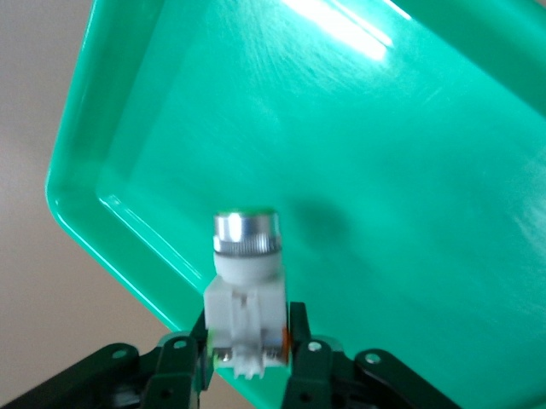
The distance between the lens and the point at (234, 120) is 190 millimetres.
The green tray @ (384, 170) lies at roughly 168 millimetres from the camera.
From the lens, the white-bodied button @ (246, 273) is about 128 millimetres away.
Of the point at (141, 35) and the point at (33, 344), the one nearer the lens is the point at (141, 35).
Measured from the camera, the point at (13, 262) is 327 millimetres away.
